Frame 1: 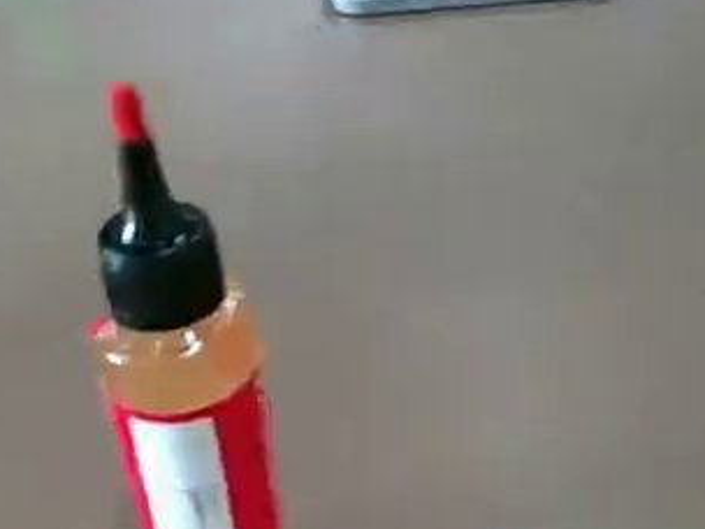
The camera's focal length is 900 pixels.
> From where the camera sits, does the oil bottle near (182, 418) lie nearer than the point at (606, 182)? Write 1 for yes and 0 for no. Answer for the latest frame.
1
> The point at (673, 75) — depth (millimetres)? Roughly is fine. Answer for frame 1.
476 millimeters
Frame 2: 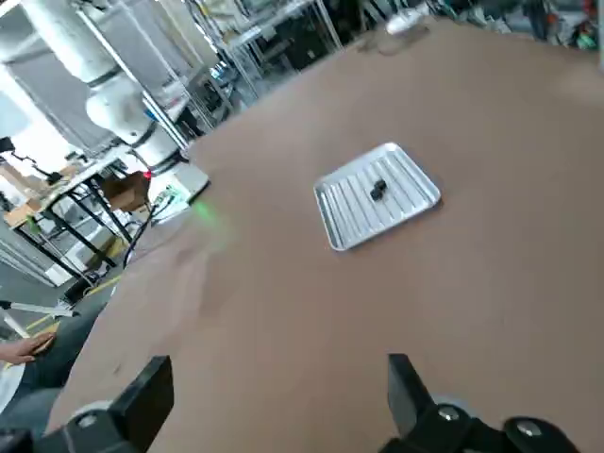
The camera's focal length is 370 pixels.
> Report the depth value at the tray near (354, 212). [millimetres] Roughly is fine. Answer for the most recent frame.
673 millimeters
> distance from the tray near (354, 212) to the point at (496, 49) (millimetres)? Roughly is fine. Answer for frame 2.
585 millimeters
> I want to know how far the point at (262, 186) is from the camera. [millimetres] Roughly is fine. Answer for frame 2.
981 millimeters
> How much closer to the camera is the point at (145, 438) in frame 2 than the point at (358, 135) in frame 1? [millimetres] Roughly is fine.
321 millimeters
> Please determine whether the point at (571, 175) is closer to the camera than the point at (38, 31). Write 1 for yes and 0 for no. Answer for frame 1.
1
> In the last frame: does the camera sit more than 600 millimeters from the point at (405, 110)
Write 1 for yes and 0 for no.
1
